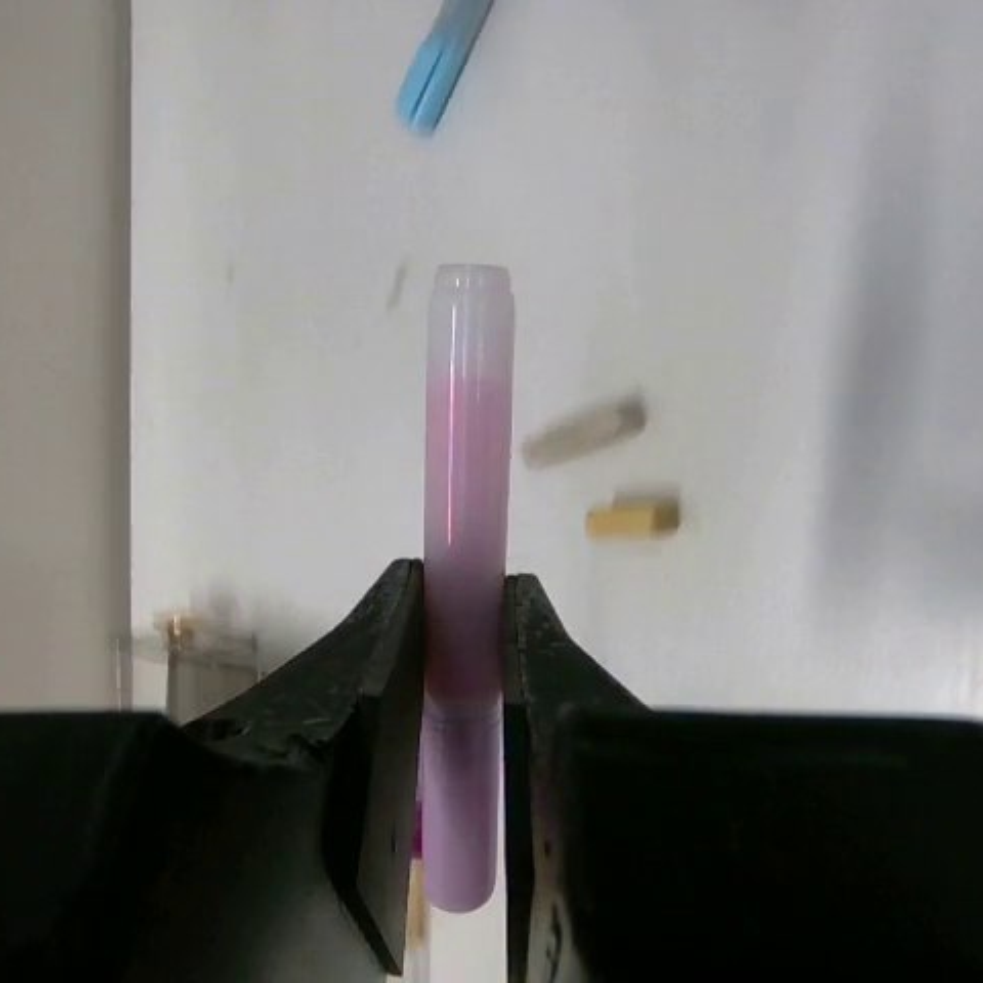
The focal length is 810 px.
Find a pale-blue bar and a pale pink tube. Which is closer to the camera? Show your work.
Pale-blue bar: pixel (441, 58), depth: about 40.1 cm
Pale pink tube: pixel (467, 431), depth: about 12.9 cm
Depths: 12.9 < 40.1
Closer: pale pink tube
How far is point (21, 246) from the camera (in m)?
0.587
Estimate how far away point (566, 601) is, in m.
0.379
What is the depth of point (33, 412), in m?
0.605
